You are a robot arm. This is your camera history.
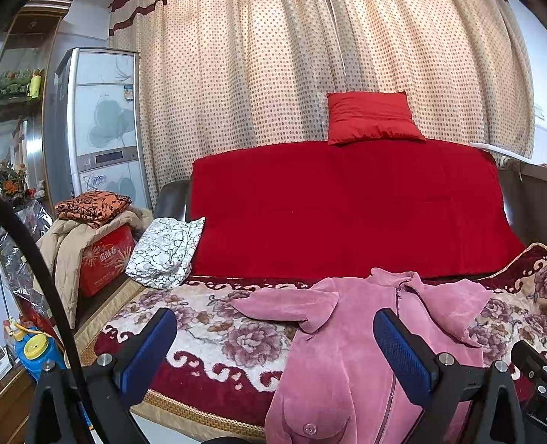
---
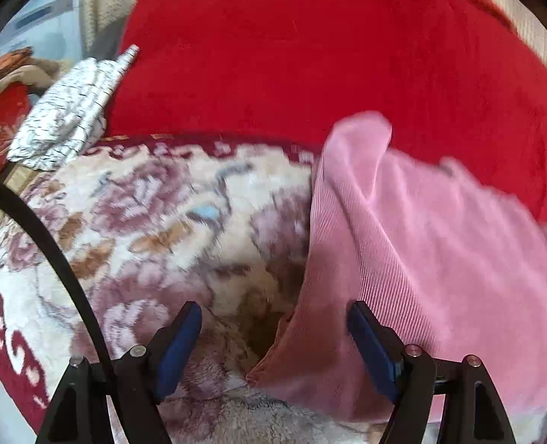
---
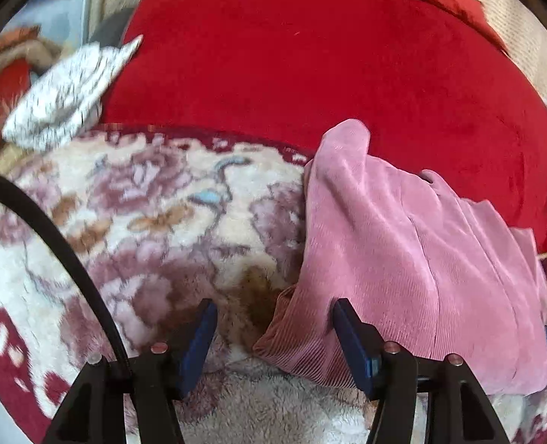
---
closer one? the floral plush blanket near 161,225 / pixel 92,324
pixel 92,324
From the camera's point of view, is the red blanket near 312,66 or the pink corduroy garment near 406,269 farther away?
red blanket
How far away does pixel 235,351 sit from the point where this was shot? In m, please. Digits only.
0.120
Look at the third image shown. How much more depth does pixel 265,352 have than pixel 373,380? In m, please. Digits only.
0.056
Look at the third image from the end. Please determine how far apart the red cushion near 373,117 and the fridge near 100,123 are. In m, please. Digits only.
1.330
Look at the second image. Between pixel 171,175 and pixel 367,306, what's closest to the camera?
pixel 367,306
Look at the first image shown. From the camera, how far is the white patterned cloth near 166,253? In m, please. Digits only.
0.770
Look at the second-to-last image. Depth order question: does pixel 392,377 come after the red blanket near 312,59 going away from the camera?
no
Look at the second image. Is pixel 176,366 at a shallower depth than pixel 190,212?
yes
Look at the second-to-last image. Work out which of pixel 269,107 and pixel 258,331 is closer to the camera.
pixel 258,331
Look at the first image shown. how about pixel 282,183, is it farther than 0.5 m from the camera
yes
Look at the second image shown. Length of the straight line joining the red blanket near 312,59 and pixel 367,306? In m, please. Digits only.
0.379
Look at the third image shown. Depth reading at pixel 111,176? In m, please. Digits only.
0.232
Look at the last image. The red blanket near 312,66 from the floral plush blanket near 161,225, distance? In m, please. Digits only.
0.362
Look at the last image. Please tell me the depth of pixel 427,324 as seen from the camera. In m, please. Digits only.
0.098
